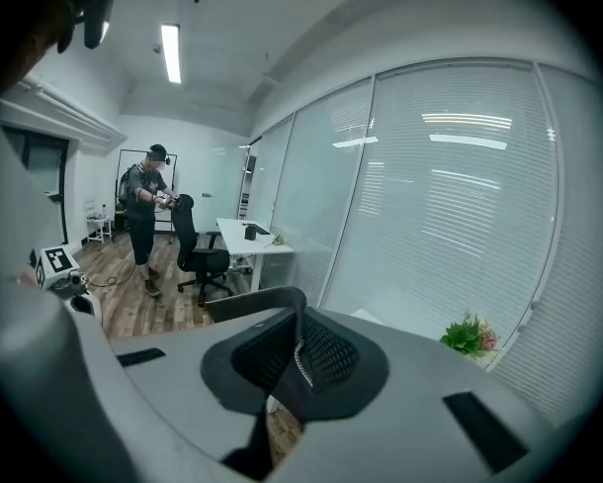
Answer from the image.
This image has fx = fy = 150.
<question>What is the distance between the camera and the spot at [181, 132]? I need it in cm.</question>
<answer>About 233.8 centimeters from the camera.</answer>
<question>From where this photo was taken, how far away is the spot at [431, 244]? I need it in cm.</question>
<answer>Approximately 60.1 centimeters.</answer>
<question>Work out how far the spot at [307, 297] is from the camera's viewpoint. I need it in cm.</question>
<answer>Estimated at 133.7 centimeters.</answer>
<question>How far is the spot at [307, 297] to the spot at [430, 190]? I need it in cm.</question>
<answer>~122.5 centimeters</answer>
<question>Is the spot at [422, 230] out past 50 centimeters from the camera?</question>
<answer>yes</answer>
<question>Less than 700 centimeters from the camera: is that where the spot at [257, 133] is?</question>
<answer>yes</answer>
